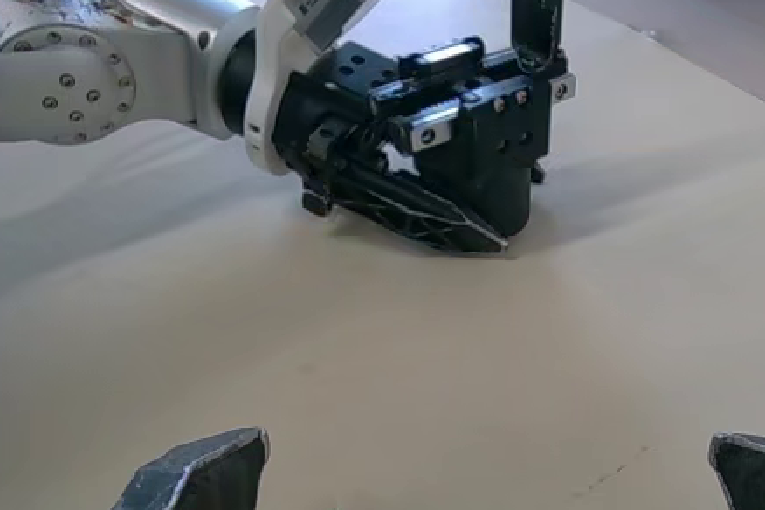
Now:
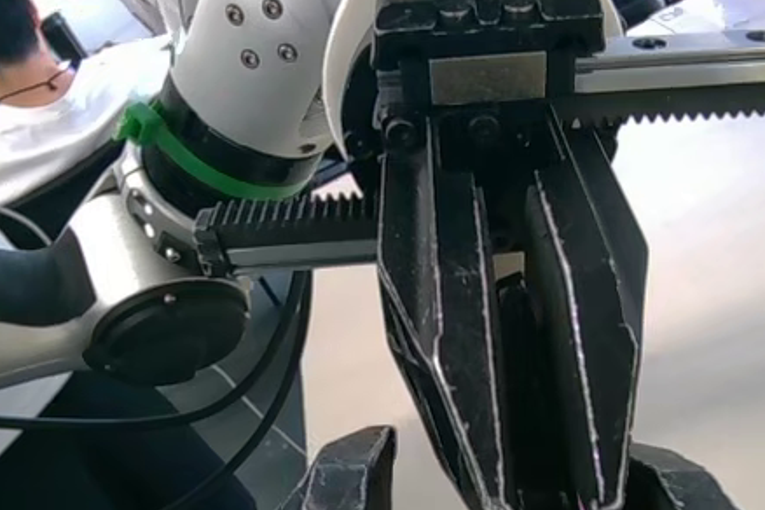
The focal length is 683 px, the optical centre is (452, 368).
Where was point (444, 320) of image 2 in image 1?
moved
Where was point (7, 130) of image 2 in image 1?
out of view
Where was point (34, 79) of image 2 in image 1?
out of view
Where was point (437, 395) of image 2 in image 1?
on the gripper
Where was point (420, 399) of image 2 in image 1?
on the gripper
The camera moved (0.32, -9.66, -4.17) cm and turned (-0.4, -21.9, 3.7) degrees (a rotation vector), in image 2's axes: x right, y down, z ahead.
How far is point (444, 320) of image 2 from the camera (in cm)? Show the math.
Match in image 1: it moved, so can't triangulate
Estimated depth: about 8.4 cm
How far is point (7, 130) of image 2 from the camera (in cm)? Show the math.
Match in image 1: out of view, so can't triangulate
Estimated depth: about 99.1 cm
